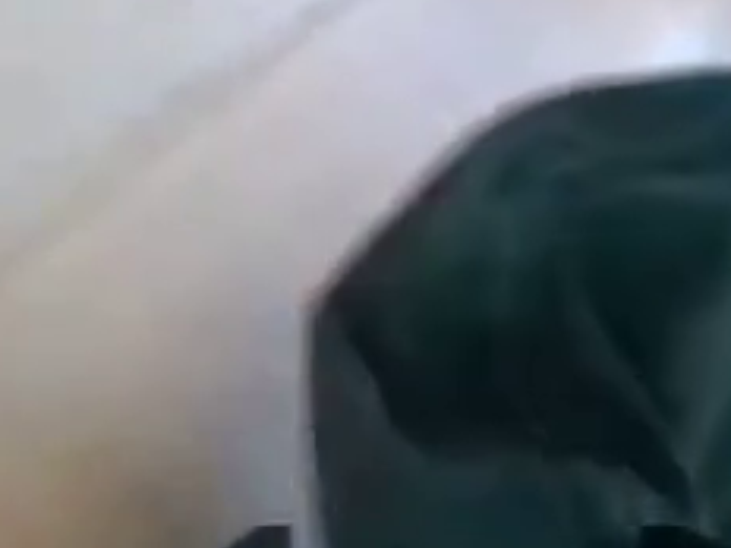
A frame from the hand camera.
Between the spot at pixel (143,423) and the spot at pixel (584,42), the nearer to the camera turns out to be the spot at pixel (143,423).
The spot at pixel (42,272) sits 5 in from the camera.
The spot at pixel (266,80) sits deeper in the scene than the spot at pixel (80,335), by 1 in.
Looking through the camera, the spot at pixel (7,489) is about 5 in away.
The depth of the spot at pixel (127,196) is 5 in.
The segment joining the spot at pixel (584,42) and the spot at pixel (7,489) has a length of 6 in.
